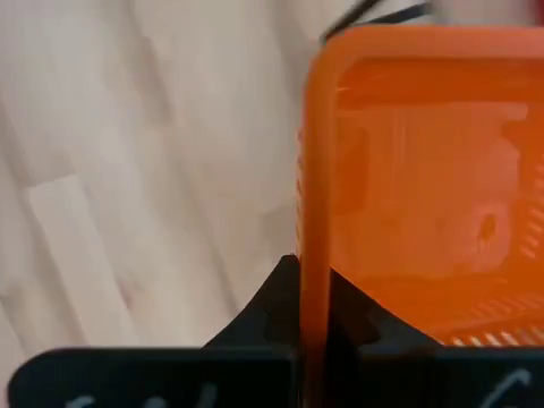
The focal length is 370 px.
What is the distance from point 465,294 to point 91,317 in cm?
29.5

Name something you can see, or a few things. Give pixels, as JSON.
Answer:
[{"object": "orange mesh-walled plastic basket", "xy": [442, 193]}]

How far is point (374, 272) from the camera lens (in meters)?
0.182

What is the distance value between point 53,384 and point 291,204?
32.3 cm

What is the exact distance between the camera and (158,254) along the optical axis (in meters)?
0.330

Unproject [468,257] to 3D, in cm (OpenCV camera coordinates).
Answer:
(10.0, 2.7, 18.7)

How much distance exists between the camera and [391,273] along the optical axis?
0.600ft

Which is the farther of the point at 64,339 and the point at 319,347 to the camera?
the point at 64,339

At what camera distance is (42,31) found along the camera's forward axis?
0.295m

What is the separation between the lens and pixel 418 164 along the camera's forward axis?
0.174 m

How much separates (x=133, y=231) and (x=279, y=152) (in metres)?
0.150

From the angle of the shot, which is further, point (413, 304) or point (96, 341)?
point (96, 341)

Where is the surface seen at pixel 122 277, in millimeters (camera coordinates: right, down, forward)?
(-132, 65, 324)

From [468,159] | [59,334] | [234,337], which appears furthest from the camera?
[59,334]

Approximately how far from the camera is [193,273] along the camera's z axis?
33.8cm

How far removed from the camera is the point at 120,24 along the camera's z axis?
30.7 centimetres

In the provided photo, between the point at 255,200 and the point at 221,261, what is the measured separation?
0.214 ft

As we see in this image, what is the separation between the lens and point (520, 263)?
0.190 meters
